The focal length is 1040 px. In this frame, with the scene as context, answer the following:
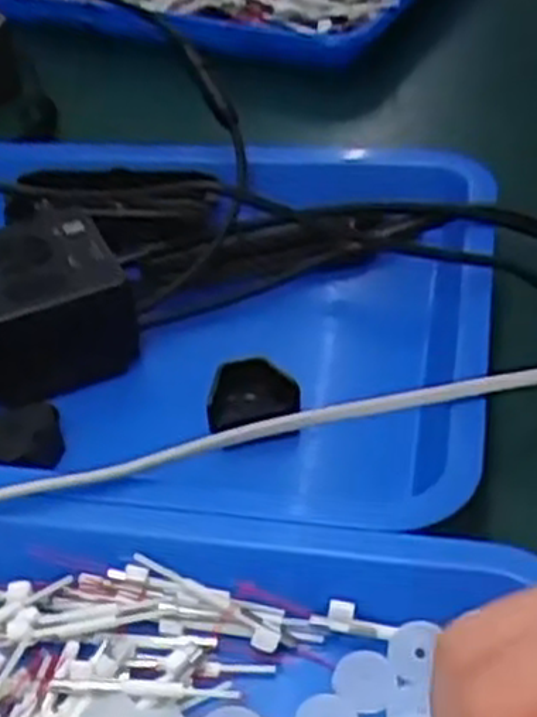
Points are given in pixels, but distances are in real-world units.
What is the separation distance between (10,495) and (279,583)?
0.337 feet

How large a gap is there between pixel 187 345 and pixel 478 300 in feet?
0.440

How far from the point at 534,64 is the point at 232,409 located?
0.647 metres

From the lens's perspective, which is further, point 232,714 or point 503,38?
point 503,38

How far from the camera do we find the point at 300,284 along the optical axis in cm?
53.3

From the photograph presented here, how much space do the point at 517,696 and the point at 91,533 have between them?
0.724ft

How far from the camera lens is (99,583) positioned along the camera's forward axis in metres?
0.370

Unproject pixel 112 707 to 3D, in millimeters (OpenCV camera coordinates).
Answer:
(-50, 113, 325)

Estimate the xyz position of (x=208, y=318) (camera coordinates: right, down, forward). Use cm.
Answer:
(-2.9, -1.9, 50.7)

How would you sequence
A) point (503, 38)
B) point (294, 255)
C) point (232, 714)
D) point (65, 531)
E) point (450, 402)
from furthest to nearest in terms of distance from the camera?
point (503, 38), point (294, 255), point (450, 402), point (65, 531), point (232, 714)

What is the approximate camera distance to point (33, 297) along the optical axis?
17.48 inches

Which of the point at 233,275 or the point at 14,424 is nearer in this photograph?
the point at 14,424

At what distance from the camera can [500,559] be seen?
1.157 feet

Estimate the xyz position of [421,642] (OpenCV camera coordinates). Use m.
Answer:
(0.052, 0.096, 0.349)

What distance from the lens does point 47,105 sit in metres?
0.653

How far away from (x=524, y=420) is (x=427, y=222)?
0.408 feet

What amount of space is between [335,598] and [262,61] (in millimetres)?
442

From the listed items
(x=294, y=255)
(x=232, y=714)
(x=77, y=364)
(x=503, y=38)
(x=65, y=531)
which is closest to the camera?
(x=232, y=714)

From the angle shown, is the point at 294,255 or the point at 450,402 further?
the point at 294,255

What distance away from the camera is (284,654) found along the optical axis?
14.07 inches

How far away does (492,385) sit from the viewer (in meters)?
0.416

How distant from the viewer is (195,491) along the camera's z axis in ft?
1.248

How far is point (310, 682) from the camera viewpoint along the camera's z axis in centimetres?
35.2
